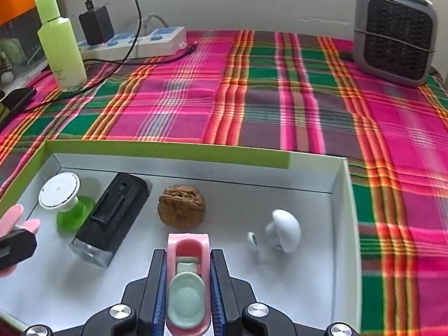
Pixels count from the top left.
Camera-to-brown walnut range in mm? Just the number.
169
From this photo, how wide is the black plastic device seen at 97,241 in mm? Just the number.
28
